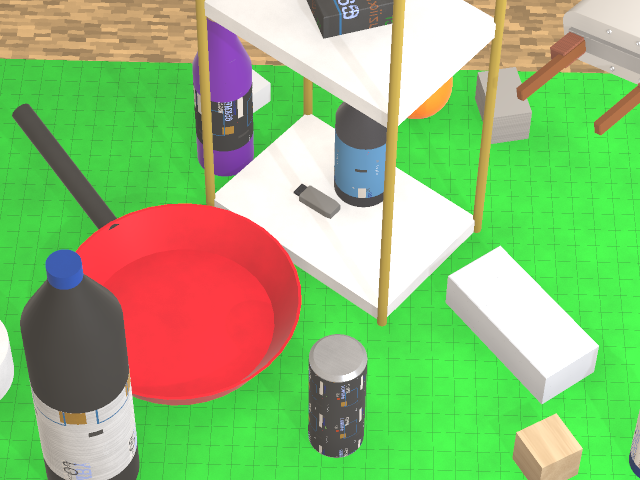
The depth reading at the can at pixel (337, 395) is 186 cm.
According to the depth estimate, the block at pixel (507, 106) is 217 cm from the camera.
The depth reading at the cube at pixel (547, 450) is 190 cm.
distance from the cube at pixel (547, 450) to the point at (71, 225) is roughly 56 cm
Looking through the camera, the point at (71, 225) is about 212 cm away.
